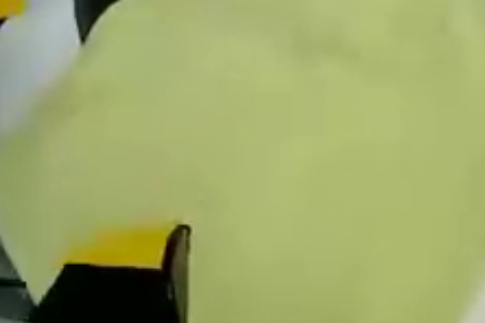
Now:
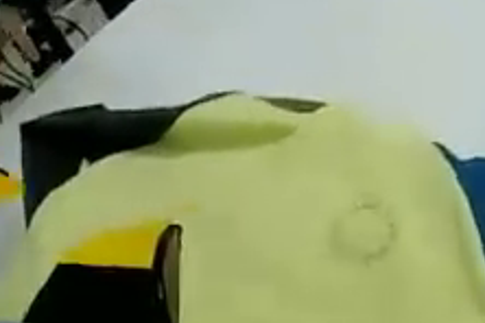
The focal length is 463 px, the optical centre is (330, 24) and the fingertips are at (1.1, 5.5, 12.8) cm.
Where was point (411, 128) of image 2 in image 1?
out of view
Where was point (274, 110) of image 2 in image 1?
out of view
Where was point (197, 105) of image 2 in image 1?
out of view
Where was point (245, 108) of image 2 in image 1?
out of view
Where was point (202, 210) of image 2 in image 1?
[265, 12]
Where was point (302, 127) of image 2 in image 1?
out of view
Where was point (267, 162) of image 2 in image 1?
out of view
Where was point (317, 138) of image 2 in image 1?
out of view
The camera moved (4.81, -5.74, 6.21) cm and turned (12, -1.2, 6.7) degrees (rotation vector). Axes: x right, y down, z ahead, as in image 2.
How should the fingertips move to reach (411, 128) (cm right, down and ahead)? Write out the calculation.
Same point in image 1: out of view, so can't triangulate
Depth ≈ 28.4 cm
Right of the camera ≈ 5.1 cm
Down from the camera ≈ 6.6 cm
From the fingertips = (right, down, depth) - fingertips = (5.1, 6.6, 28.4) - (1.1, 5.5, 12.8) = (4.0, 1.1, 15.6) cm
Between the fingers? no
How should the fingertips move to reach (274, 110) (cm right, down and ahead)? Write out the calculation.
Same point in image 1: out of view, so can't triangulate
Depth ≈ 31.9 cm
Right of the camera = (x - centre x) · depth / focal length = (274 - 330) · 31.9 / 463 = -3.9 cm
Down from the camera = (y - centre y) · depth / focal length = (110 - 24) · 31.9 / 463 = 5.9 cm
From the fingertips = (right, down, depth) - fingertips = (-3.9, 5.9, 31.9) - (1.1, 5.5, 12.8) = (-5.0, 0.4, 19.1) cm
Between the fingers? no
